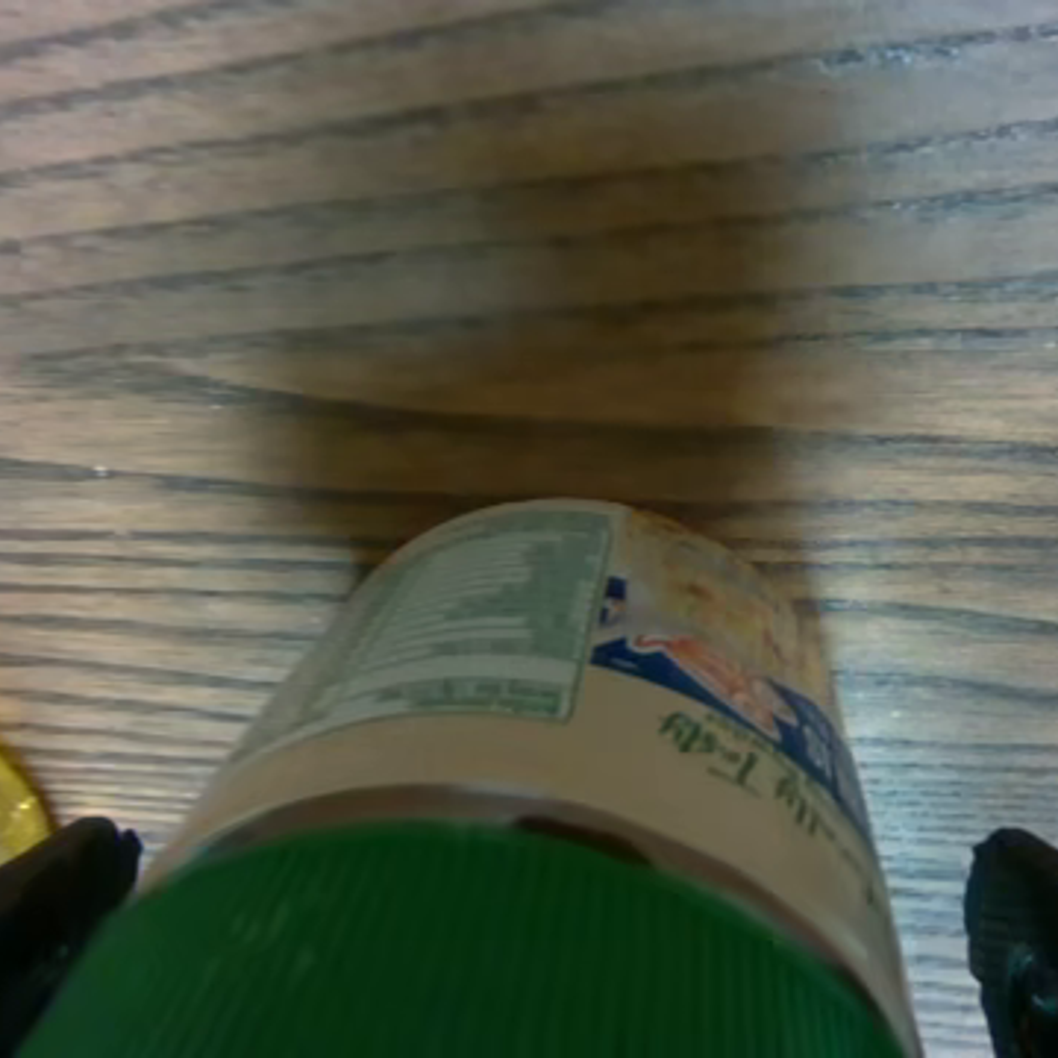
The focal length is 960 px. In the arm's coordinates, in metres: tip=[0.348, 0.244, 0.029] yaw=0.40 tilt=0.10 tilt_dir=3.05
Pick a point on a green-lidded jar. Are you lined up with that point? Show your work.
Green-lidded jar: pixel (521, 853)
Where the gripper would land: (598, 691)
Offset right in the image ≈ -0.001 m
Offset up in the image ≈ 0.025 m (measured parallel to the ground, though from here the point appears below the landing spot)
Image right, in the arm's axes = (cos(yaw), sin(yaw)) = (cos(0.40), sin(0.40)) = (0.921, 0.389)
Image up, in the arm's axes = (-sin(yaw), cos(yaw)) = (-0.389, 0.921)
Move = offset right · image right + offset up · image up = -0.001 · (0.921, 0.389) + 0.025 · (-0.389, 0.921) = (-0.011, 0.023) m
New position = tip + move = (0.348, 0.244) + (-0.011, 0.023) = (0.337, 0.267) m
Length of the move = √((-0.011)² + 0.023²) = 0.025 m
Lined up (within 0.02 m)? 0.025 ≥ 0.02, so no
